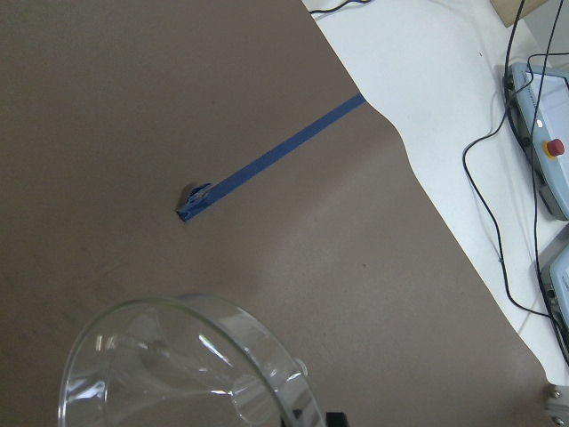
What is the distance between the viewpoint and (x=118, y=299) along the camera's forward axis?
249 mm

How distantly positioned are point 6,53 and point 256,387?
0.254 meters

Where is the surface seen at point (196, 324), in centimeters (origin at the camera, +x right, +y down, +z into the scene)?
(-5.5, 6.7, 25.6)

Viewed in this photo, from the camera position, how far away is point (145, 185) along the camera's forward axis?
27.4 cm

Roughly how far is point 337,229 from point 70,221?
19.8cm

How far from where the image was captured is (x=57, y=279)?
0.236m

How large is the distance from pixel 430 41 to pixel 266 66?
426 millimetres

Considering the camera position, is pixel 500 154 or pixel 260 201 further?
pixel 500 154

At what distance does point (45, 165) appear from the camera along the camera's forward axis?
24.7 cm

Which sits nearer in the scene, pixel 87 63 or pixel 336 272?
pixel 87 63

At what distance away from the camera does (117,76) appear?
0.926 ft

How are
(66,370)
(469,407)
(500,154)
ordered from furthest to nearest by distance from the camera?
1. (500,154)
2. (469,407)
3. (66,370)

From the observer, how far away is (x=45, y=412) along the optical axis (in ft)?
0.718

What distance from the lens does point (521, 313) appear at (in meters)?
0.606

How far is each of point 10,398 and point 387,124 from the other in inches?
14.11

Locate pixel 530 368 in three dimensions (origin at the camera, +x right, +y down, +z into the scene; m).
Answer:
(0.253, 0.158, 0.425)

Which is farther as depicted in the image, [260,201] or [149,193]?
[260,201]

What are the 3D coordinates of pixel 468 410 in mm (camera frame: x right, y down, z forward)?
(165, 175, 371)

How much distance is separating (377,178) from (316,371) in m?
0.179

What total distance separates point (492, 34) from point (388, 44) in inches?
11.69

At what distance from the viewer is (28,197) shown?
23.9 centimetres

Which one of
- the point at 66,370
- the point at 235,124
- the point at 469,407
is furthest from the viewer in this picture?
the point at 469,407

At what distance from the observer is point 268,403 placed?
248mm
